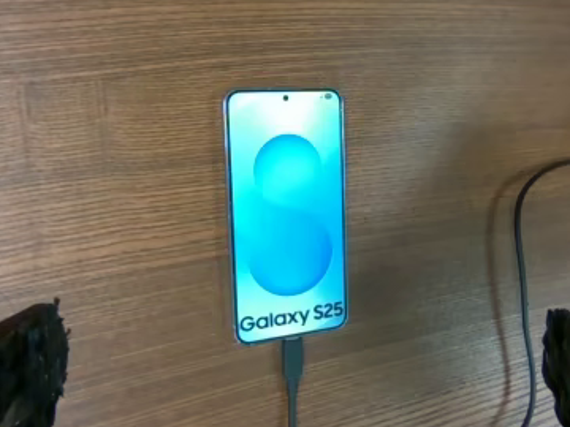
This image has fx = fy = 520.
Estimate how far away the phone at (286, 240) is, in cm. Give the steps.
Actual span: about 14.4 cm
Edges: (282, 91), (290, 336)
Span in pixels = sqrt((290 - 282)^2 + (336 - 91)^2) = 245 px
Distance from the camera = focal length * actual span / span in pixels = 520 * 14.4 / 245 = 30.6 cm
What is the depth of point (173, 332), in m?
0.287
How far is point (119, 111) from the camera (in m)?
0.271
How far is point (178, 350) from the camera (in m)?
0.289
